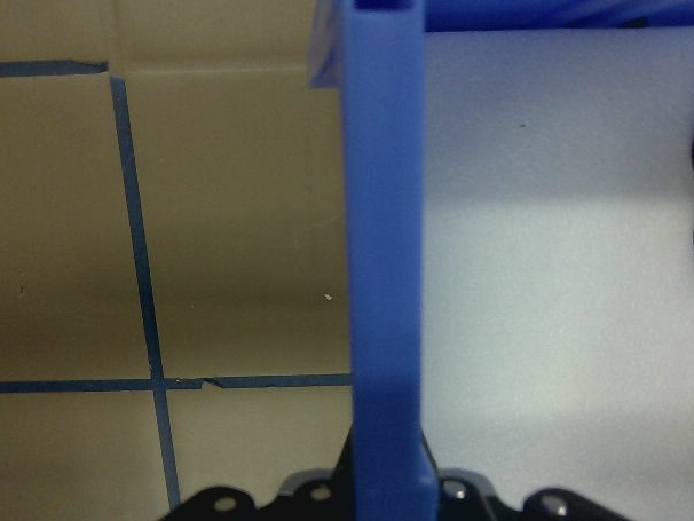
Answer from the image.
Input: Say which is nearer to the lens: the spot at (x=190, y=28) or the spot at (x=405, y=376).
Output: The spot at (x=405, y=376)
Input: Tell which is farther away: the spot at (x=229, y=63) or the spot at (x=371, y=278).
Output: The spot at (x=229, y=63)
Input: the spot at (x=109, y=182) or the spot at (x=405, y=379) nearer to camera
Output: The spot at (x=405, y=379)
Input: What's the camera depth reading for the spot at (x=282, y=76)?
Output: 36.3 cm
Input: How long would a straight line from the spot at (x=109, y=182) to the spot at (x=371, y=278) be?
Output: 34.2 cm
